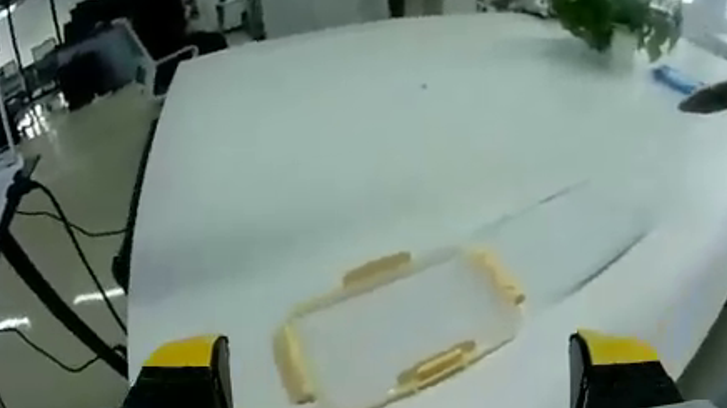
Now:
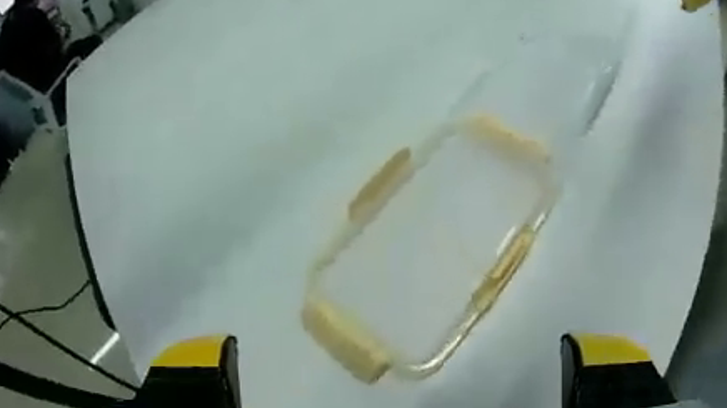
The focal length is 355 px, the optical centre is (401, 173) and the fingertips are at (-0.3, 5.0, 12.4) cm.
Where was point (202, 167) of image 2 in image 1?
[255, 198]
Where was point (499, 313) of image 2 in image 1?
[420, 401]
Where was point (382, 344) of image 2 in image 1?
[316, 382]
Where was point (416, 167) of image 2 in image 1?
[414, 270]
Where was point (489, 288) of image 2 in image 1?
[414, 379]
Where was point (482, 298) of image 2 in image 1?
[406, 384]
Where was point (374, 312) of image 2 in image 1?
[325, 358]
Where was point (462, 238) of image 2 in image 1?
[418, 336]
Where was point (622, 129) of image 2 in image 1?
[609, 299]
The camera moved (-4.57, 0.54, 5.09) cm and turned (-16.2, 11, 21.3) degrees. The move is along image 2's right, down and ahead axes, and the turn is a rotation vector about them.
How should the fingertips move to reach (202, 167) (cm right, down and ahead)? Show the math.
Match in image 1: (255, 198)
Lens distortion: too large to triangulate
Estimated depth ~ 30.5 cm
Right of the camera ~ -19.2 cm
Down from the camera ~ -0.6 cm
Offset = (right, down, depth) - fingertips = (-19.2, -0.6, 30.5) - (-0.3, 5.0, 12.4) = (-18.9, -5.6, 18.1) cm
Is that point where the fingertips would close? no
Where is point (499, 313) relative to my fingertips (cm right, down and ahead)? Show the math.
Match in image 1: (420, 401)
Lens distortion: too large to triangulate
Estimated depth ~ 19.9 cm
Right of the camera ~ 6.0 cm
Down from the camera ~ 8.6 cm
Offset = (right, down, depth) - fingertips = (6.0, 8.6, 19.9) - (-0.3, 5.0, 12.4) = (6.3, 3.6, 7.5) cm
Is that point where the fingertips would close? no
